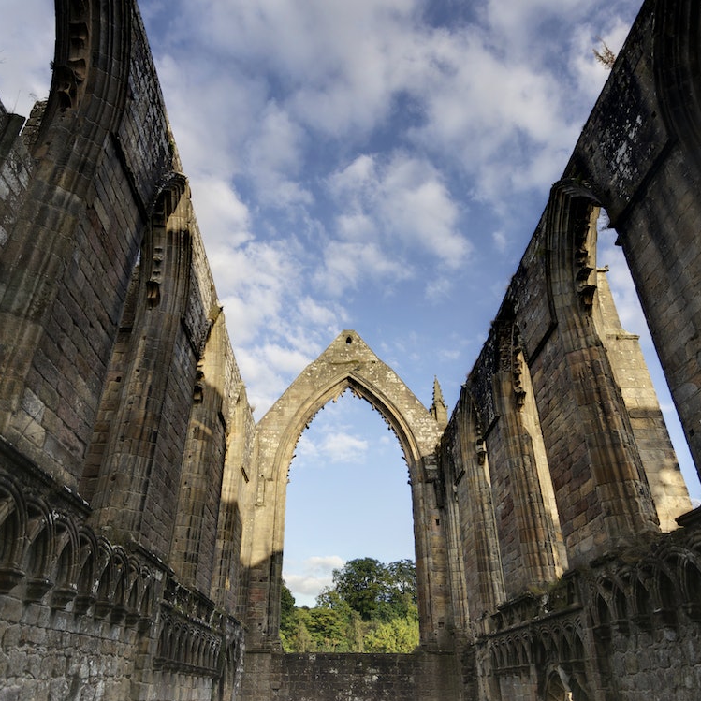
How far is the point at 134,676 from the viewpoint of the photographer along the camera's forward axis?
5608 mm

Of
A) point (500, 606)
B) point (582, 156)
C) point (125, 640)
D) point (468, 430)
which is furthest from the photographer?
point (468, 430)

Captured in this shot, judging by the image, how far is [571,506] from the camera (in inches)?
256

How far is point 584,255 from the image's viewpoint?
693cm

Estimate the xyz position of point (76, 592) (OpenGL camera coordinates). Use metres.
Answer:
(-1.96, -1.73, -4.09)

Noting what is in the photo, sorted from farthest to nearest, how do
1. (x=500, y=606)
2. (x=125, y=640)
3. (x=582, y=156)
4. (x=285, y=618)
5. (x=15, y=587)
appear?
(x=285, y=618) > (x=500, y=606) > (x=582, y=156) > (x=125, y=640) > (x=15, y=587)

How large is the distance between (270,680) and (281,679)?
0.25 m

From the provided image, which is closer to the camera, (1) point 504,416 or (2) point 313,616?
(1) point 504,416

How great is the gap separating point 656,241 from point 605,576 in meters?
3.13

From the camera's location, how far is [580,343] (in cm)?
664

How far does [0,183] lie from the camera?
397cm

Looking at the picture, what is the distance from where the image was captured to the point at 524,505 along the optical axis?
870 cm

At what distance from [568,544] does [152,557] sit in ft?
15.2

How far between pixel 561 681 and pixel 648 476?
8.97 ft

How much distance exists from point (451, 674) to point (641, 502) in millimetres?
8914

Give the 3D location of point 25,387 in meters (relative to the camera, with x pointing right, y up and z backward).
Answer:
(-2.22, -0.25, -3.88)

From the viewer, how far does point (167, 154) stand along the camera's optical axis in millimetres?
6946

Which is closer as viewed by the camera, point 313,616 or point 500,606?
point 500,606

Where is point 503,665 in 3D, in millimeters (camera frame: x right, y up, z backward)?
(2432, -5027, -9159)

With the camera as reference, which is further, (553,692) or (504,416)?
(504,416)

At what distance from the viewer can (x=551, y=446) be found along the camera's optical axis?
23.5ft

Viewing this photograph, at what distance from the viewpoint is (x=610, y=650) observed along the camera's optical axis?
547cm

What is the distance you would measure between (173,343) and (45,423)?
10.6 ft
